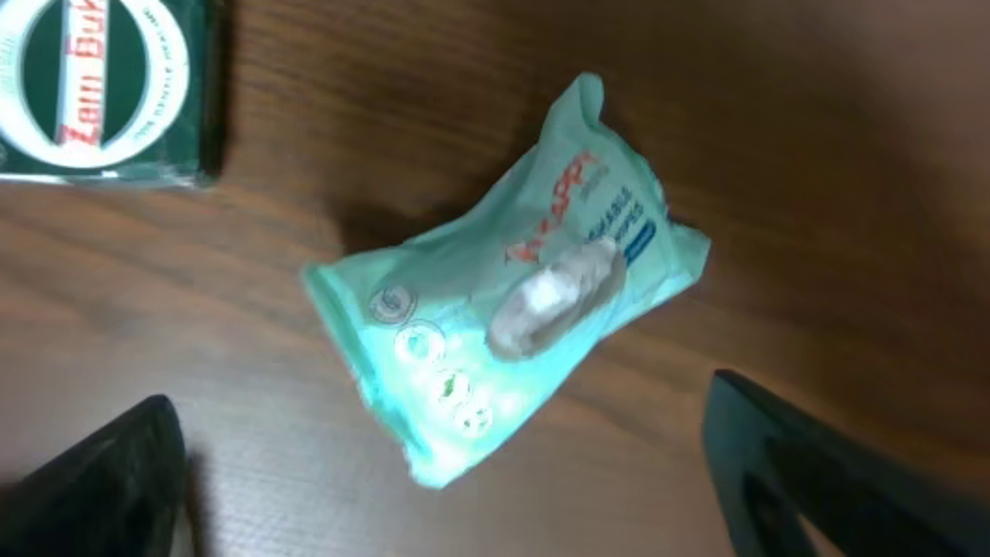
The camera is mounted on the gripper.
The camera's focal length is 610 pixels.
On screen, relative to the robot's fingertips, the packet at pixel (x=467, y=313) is higher.
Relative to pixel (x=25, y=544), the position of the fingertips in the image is higher.
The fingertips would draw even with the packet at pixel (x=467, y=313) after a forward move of 69 millimeters.
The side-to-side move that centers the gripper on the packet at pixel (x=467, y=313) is 11 millimeters right.
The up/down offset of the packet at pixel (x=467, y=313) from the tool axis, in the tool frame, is 22 millimeters down.
